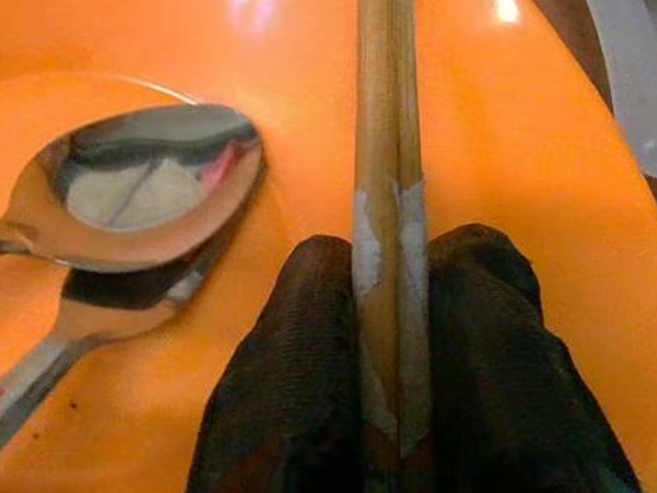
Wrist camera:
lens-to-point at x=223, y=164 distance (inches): 5.2
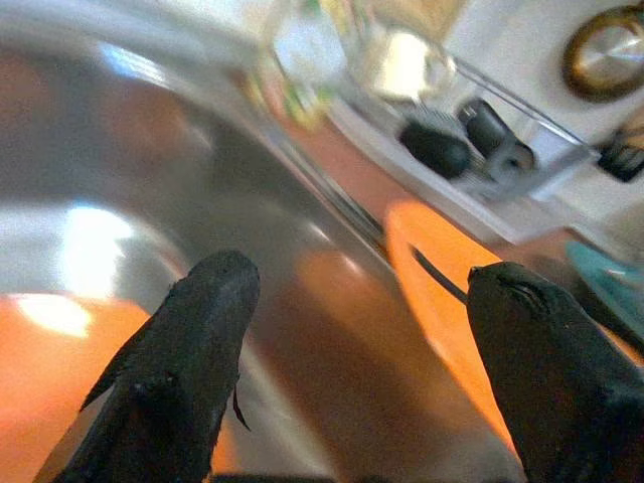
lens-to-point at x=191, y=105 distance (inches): 12.2
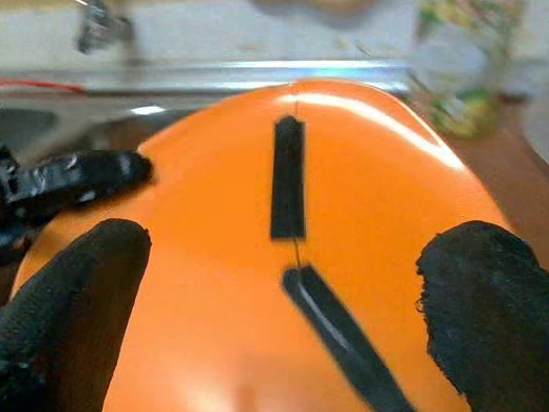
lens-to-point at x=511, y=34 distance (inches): 13.6
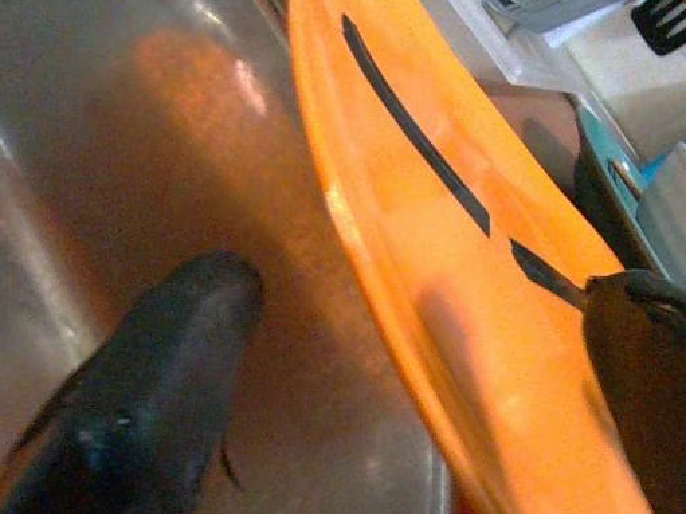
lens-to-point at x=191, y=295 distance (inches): 3.1
